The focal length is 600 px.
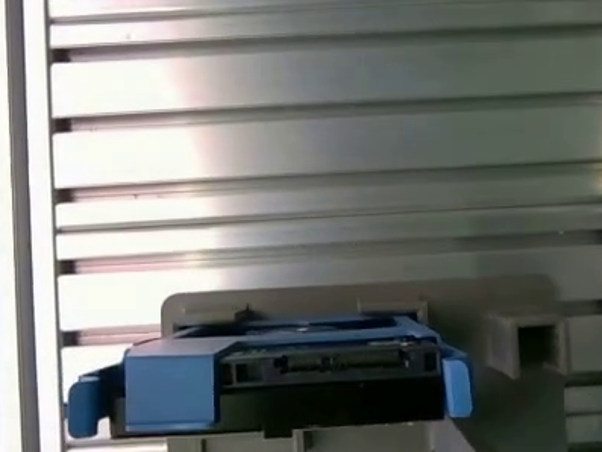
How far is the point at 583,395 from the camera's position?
31.9cm

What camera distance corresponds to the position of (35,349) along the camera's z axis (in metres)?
0.34

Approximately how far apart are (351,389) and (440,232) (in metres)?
0.17

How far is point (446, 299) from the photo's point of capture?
32.2 centimetres

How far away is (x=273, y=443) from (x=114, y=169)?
0.17m

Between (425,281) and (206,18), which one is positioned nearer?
(425,281)

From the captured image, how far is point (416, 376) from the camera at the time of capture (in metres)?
0.17

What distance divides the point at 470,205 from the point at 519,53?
91 mm

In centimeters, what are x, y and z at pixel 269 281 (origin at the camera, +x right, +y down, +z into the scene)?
(-1.7, 3.1, 33.4)

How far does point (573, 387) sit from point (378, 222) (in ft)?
0.47

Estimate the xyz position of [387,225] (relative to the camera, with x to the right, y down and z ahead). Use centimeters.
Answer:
(4.9, 0.0, 33.2)

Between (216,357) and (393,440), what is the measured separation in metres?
0.18

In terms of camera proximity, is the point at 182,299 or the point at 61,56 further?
the point at 61,56

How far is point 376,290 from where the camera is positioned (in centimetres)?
32.7

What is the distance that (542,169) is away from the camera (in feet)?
1.08

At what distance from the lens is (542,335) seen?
298mm

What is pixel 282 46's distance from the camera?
1.123ft

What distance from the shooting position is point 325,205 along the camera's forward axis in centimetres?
33.6

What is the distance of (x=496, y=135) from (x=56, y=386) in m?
0.28

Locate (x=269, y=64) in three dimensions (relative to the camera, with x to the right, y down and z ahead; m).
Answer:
(-0.017, -0.091, 0.342)
